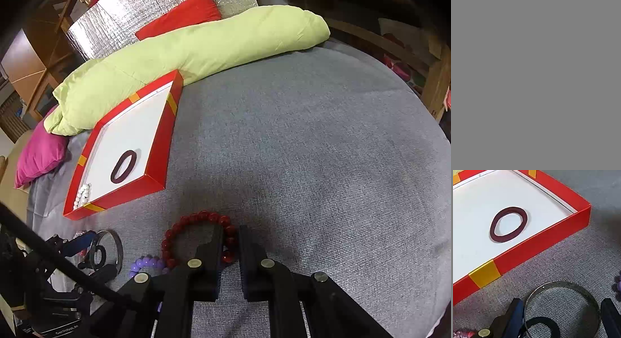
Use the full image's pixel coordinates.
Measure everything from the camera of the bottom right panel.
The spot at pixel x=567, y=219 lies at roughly 15.7 cm from the camera.
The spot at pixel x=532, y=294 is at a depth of 14.1 cm.
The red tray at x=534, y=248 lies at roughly 15.8 cm from the camera.
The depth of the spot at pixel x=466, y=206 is 24.0 cm.
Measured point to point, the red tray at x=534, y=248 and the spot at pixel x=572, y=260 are 4.0 cm apart.
